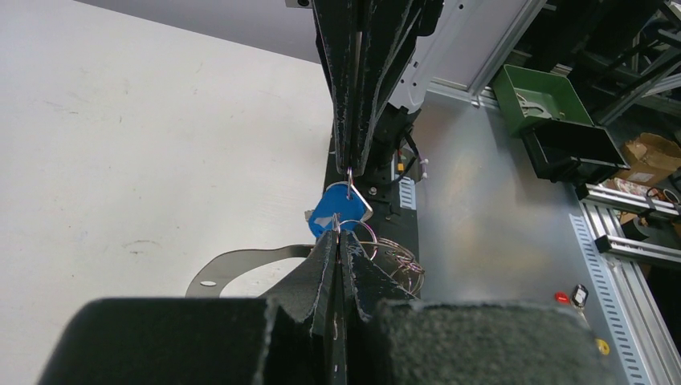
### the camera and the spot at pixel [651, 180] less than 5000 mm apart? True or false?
True.

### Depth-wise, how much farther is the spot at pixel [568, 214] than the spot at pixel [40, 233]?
260 mm.

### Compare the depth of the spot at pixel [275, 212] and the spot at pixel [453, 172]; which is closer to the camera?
The spot at pixel [275, 212].

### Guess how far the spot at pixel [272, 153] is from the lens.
592 mm.

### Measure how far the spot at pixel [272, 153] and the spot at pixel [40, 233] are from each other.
327 mm.

